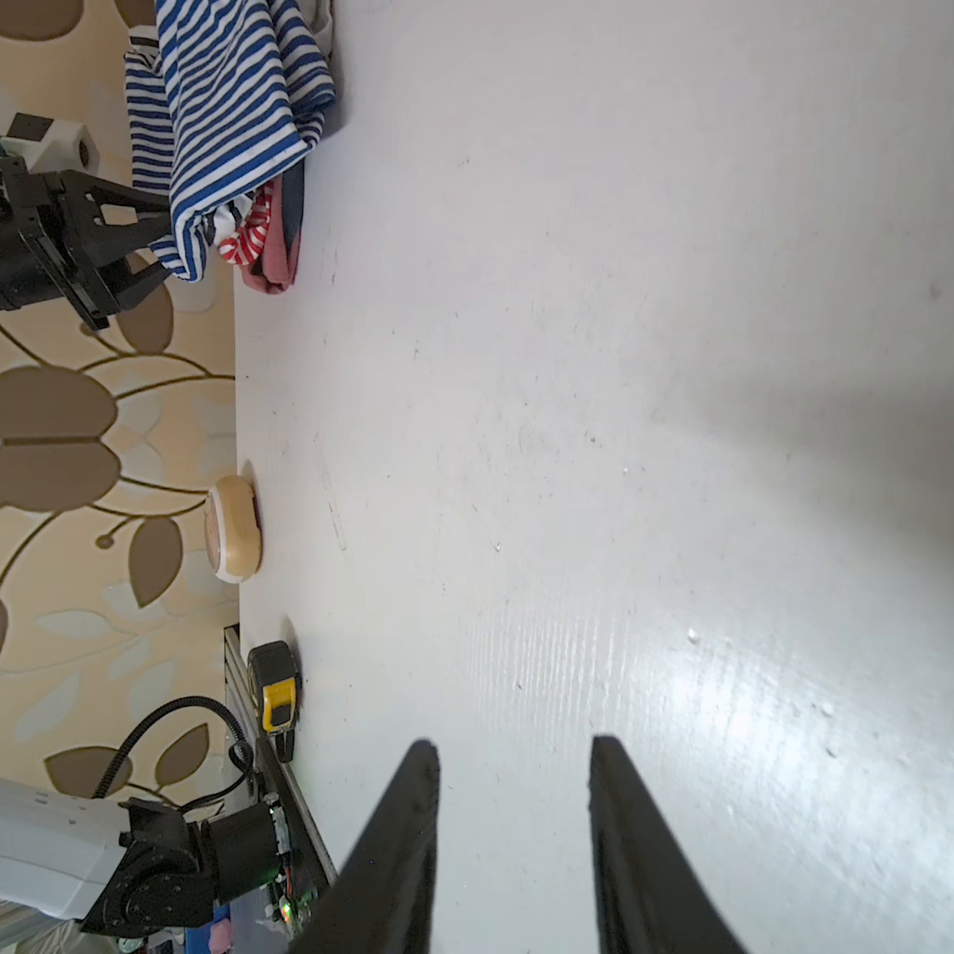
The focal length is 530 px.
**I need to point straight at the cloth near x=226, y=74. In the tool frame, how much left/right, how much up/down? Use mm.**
left 176 / up 146

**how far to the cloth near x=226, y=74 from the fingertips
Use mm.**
410

